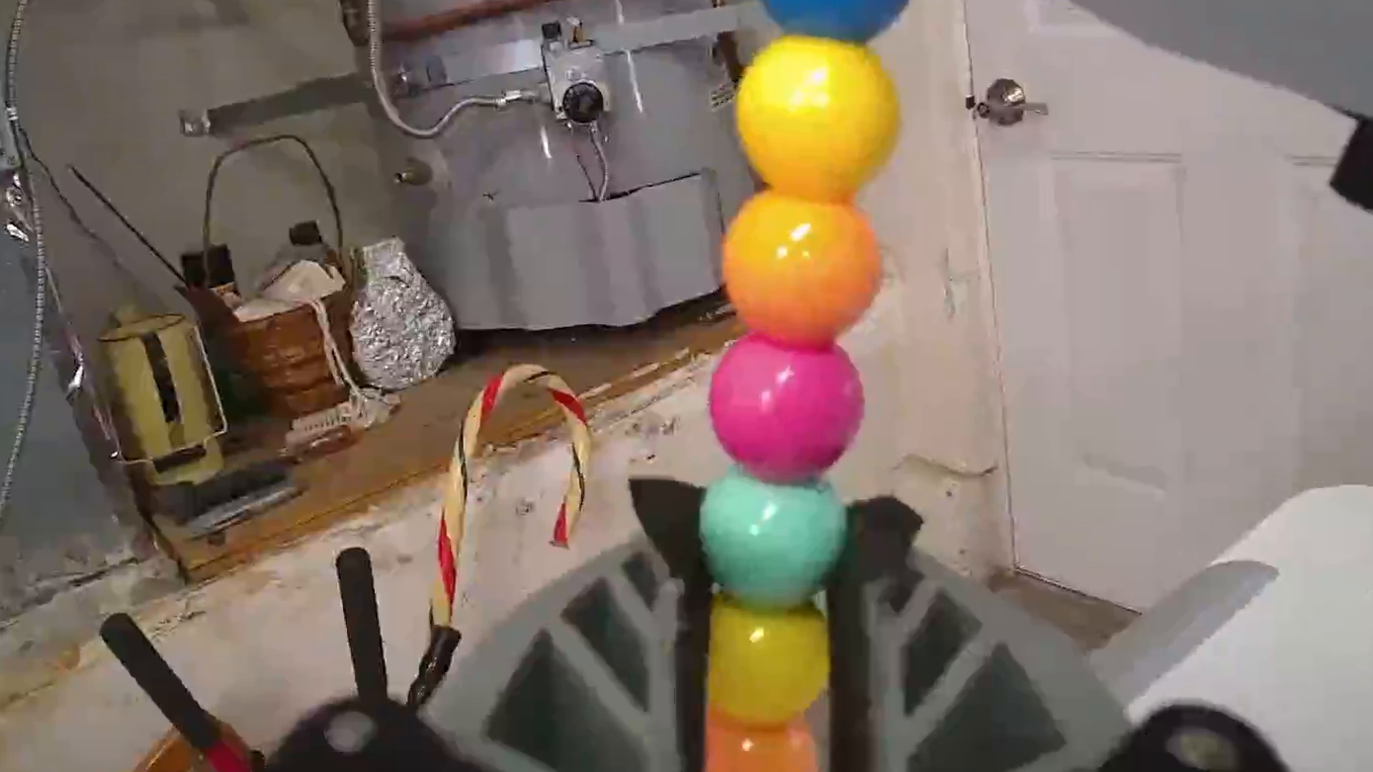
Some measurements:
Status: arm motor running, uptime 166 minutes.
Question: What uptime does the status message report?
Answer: The reported uptime is 166 minutes.

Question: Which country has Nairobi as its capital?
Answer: Nairobi is the capital of Kenya.

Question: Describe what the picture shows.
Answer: A column of shiny, colorful balls rises between the jaws of a gripper, with a candy-cane-striped hook, a wicker basket on a ledge and a white door in view.

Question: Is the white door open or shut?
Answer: The white door is shut.

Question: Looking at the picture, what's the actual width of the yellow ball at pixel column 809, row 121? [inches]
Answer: 0.7

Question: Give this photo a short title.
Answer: Colorful balls in a gripper

